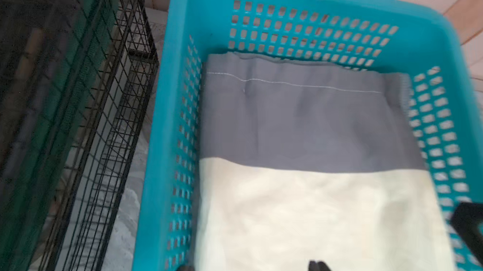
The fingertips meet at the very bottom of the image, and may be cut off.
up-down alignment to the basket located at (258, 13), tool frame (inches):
up: 3
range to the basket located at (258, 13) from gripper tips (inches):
7
